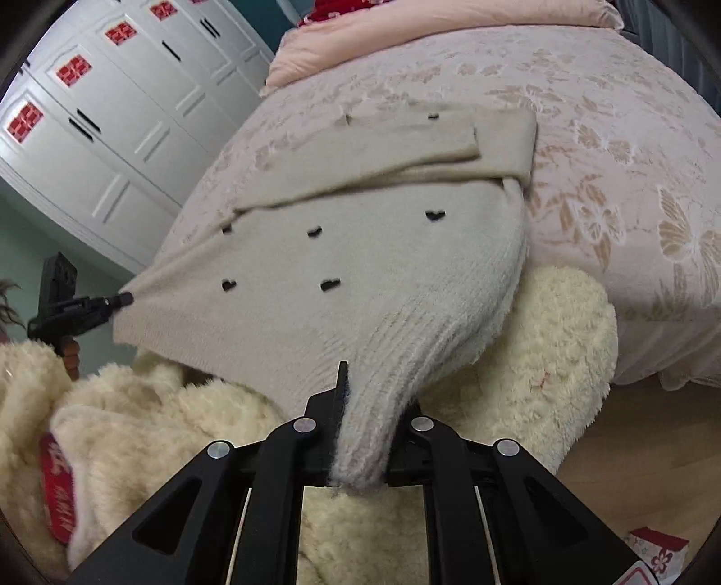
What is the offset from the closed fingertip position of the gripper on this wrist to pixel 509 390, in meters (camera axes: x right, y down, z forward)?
(0.092, 0.019, 0.025)

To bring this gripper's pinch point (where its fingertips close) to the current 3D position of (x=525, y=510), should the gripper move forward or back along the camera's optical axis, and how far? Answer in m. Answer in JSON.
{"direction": "back", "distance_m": 0.085}

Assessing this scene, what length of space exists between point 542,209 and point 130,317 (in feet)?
1.71

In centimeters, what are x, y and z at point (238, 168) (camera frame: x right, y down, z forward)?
(-34.6, -37.9, 66.4)

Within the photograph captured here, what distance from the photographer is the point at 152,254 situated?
1.14 metres

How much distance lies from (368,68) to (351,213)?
745mm

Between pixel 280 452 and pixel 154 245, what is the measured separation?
155.0cm

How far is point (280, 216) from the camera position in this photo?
0.37m

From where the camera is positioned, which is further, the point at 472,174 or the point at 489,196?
the point at 472,174

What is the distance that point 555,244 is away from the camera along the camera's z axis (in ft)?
0.75

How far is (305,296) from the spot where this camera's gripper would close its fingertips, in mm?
145

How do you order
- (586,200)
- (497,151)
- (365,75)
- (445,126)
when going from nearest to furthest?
(586,200) → (497,151) → (445,126) → (365,75)

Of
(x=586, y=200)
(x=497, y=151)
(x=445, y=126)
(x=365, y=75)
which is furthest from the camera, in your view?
(x=365, y=75)

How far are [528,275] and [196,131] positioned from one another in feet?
6.06

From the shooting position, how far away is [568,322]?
0.517 ft

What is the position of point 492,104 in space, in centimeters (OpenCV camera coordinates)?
(22.8, -34.8, 35.7)

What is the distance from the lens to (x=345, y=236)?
0.29 metres

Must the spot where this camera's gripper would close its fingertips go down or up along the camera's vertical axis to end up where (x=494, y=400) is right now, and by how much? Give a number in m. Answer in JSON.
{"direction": "down", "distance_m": 0.024}

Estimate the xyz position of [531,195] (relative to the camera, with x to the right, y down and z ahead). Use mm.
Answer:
(190, -121, 257)

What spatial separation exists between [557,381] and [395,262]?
0.525 feet

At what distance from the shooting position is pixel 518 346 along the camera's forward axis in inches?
6.64

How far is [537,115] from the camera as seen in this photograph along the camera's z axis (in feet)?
1.00

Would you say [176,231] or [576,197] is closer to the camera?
[576,197]

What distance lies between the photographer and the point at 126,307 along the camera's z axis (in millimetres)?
283

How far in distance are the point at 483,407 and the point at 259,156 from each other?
75.0 centimetres

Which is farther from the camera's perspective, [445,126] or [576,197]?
[445,126]

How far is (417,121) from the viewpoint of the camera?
38.6 cm
